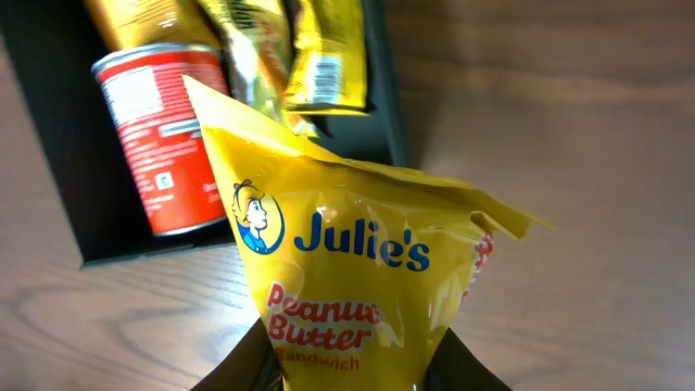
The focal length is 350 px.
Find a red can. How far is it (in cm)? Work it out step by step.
Location: (138, 72)
Opposite edges: (150, 46), (209, 224)
Size in pixels = √((209 - 150)² + (224 - 46)²) = 188 px
True size ≈ 10.2 cm
Distance = focal length × true size / size in pixels = 350 × 10.2 / 188 = 19.0 cm
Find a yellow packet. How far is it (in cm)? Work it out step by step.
Location: (327, 88)
Opposite edges: (297, 57), (364, 57)
Size in pixels = 364 - 297 = 67 px
True size ≈ 3.9 cm
Distance = focal length × true size / size in pixels = 350 × 3.9 / 67 = 20.4 cm
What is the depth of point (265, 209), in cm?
6.8
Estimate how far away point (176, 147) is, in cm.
19.6
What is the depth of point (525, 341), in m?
0.25
